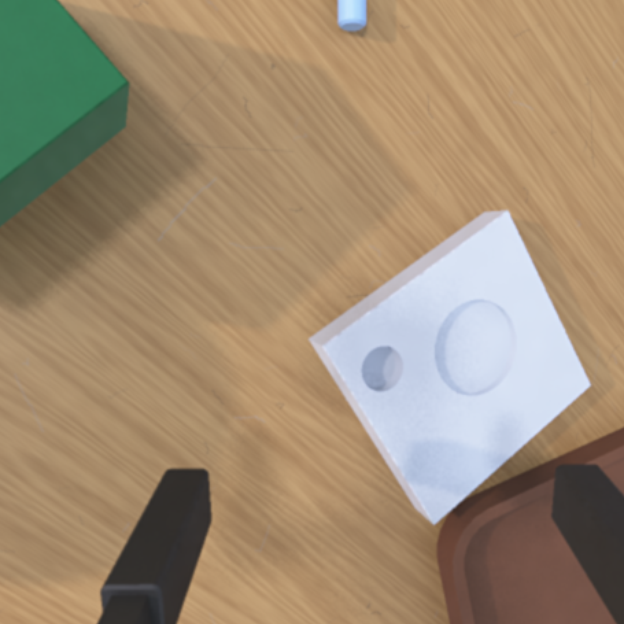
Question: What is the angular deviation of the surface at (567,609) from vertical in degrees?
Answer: 90 degrees

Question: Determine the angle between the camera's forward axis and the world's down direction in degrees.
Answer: 20 degrees

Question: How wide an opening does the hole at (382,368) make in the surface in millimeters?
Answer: 16 mm

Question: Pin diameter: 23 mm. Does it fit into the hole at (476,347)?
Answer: yep

